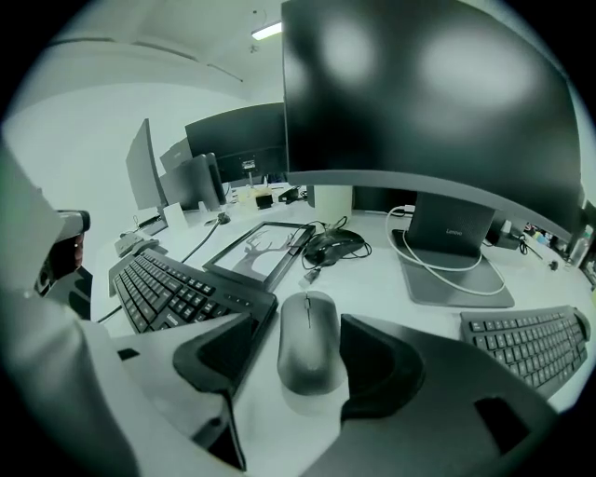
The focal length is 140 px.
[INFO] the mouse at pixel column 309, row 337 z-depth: 107 mm
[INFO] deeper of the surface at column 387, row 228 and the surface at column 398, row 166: The surface at column 387, row 228
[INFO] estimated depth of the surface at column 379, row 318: 135 mm
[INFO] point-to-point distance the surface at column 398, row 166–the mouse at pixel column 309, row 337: 180 mm
